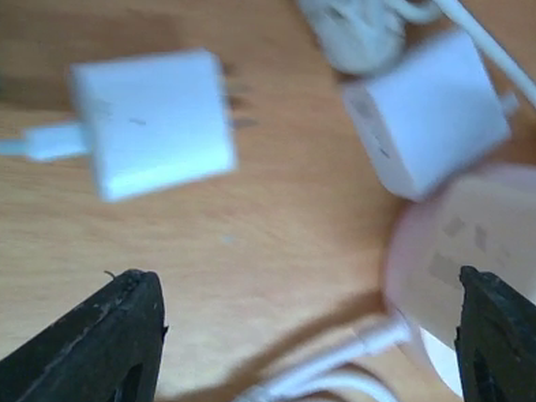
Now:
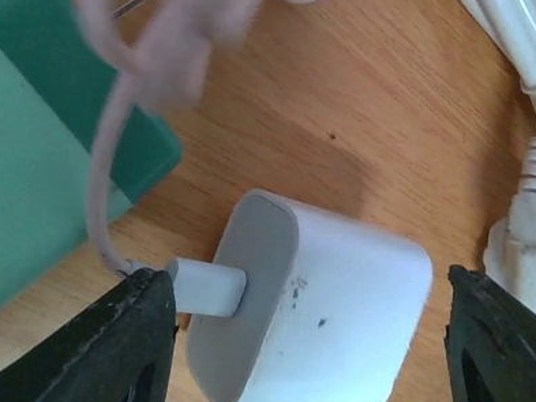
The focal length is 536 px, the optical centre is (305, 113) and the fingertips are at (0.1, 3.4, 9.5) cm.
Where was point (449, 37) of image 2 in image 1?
out of view
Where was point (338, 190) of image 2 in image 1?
[158, 44]
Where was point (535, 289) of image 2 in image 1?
[338, 47]
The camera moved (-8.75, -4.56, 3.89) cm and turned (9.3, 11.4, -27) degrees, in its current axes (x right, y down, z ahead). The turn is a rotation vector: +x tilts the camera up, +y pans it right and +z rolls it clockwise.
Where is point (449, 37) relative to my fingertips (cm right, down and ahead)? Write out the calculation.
In image 1: out of view, so can't triangulate
Depth ≈ 16.1 cm
Right of the camera = (x - centre x) * depth / focal length = (449 - 305) * 16.1 / 536 = 4.3 cm
Down from the camera = (y - centre y) * depth / focal length = (37 - 113) * 16.1 / 536 = -2.3 cm
From the fingertips = (right, down, depth) - fingertips = (4.3, -2.3, 16.1) - (0.1, 3.4, 9.5) = (4.2, -5.7, 6.6) cm
If I closed now, would that point be between the fingertips? no
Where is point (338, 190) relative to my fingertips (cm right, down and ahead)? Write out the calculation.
In image 1: (158, 44)
Lens distortion: small
With the camera's turn undone = (158, 44) rotated by (-9.3, -11.4, 27) degrees = (74, 39)
Disparity in x = 74 - 338 = -264 px
Pixels from centre = 74 - 305 = -231 px
Depth = (focal length * move right - pixels from centre * move ahead) / disparity = (536 * (-8.75) - (-231) * 3.89) / (-264) = (-4690 - (-898.59)) / (-264) = -3791.41 / (-264) = 14.4 cm
Right of the camera = (x - centre x) * depth / focal length = (338 - 305) * 14.4 / 536 = 0.9 cm
Down from the camera = (y - centre y) * depth / focal length = (190 - 113) * 14.4 / 536 = 2.1 cm
From the fingertips = (right, down, depth) - fingertips = (0.9, 2.1, 14.4) - (0.1, 3.4, 9.5) = (0.8, -1.3, 4.9) cm
If I closed now, would that point be between the fingertips? no
